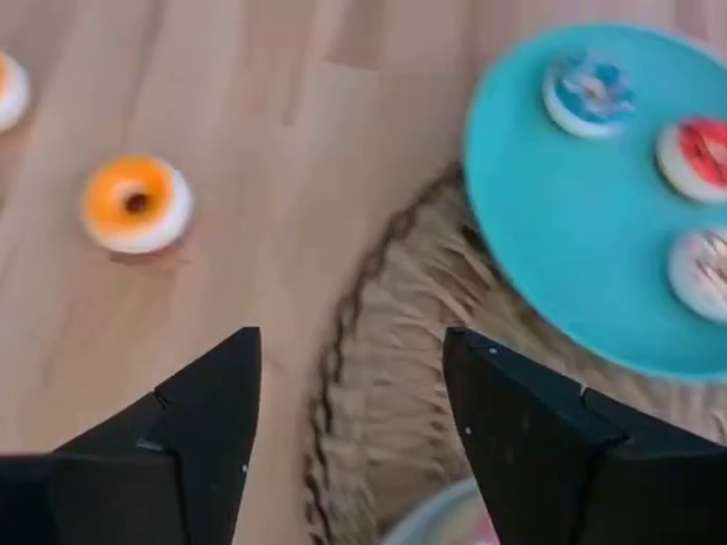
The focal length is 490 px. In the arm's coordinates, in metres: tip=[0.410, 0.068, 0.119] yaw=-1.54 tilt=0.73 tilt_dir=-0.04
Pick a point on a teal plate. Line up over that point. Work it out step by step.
Teal plate: pixel (583, 217)
Spot straight below the gripper: (323, 406)
Offset right in the image: about 0.141 m
Offset up in the image: about 0.100 m
Image right, in the arm's axes = (cos(yaw), sin(yaw)) = (cos(-1.54), sin(-1.54)) = (0.031, -1.000)
Image up, in the arm's axes = (-sin(yaw), cos(yaw)) = (1.000, 0.031)
Move = offset right * image right + offset up * image up = 0.141 * (0.031, -1.000) + 0.100 * (1.000, 0.031) = (0.104, -0.138) m
Target = tip + move = (0.410, 0.068) + (0.104, -0.138) = (0.514, -0.070) m
Distance to move = sqrt(0.104^2 + (-0.138)^2) = 0.173 m
Lined up before moving (within 0.02 m)? 0.173 >= 0.02, so no
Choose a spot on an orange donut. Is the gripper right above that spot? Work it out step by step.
Orange donut: pixel (135, 206)
Spot straight below the gripper: (323, 406)
Offset right in the image: about -0.089 m
Offset up in the image: about 0.088 m
Image right, in the arm's axes = (cos(yaw), sin(yaw)) = (cos(-1.54), sin(-1.54)) = (0.031, -1.000)
Image up, in the arm's axes = (-sin(yaw), cos(yaw)) = (1.000, 0.031)
Move = offset right * image right + offset up * image up = -0.089 * (0.031, -1.000) + 0.088 * (1.000, 0.031) = (0.085, 0.092) m
Target = tip + move = (0.410, 0.068) + (0.085, 0.092) = (0.495, 0.160) m
Distance to move = sqrt(0.085^2 + 0.092^2) = 0.125 m
Lined up (within 0.02 m)? 0.125 >= 0.02, so no
